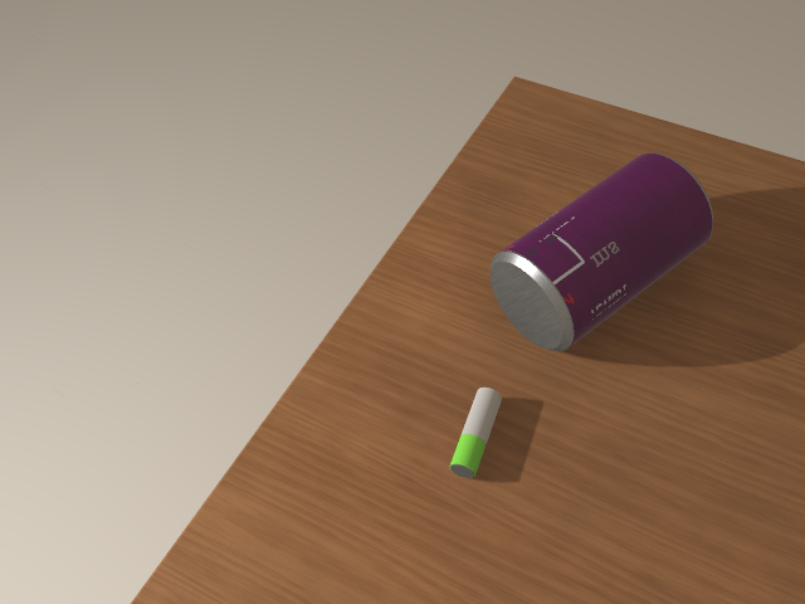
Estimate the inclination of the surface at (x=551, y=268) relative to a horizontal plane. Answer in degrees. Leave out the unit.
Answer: 14
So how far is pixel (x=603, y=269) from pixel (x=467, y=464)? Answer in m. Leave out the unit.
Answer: 0.128
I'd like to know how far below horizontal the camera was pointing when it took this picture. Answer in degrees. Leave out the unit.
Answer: 52
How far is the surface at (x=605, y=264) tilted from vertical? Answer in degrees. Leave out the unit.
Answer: 48
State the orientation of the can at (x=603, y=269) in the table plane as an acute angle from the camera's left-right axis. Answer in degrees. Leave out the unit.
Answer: 39
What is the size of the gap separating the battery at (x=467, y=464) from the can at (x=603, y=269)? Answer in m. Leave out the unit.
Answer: 0.040
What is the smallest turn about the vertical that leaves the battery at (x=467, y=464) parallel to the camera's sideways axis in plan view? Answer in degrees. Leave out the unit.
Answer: 70
